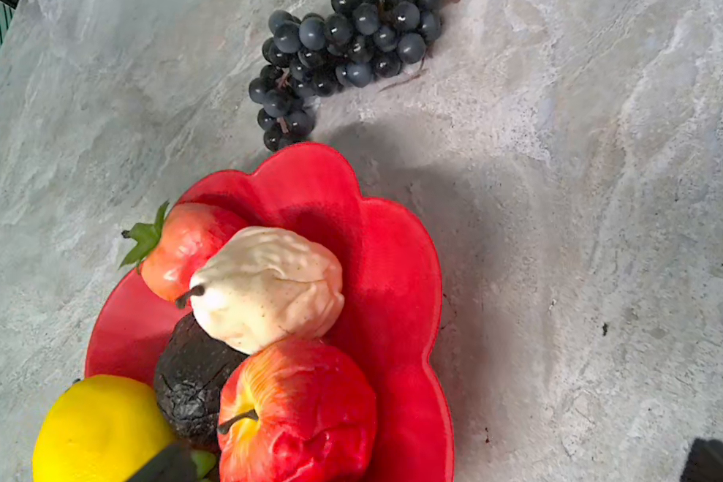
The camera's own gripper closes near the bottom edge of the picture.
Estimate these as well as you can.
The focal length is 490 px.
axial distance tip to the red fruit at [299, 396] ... 93 mm
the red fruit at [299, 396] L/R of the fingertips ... left
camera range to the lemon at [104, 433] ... 250 mm
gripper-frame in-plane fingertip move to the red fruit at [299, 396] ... left: 60 mm; down: 86 mm
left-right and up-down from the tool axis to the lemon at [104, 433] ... left: 168 mm; down: 128 mm
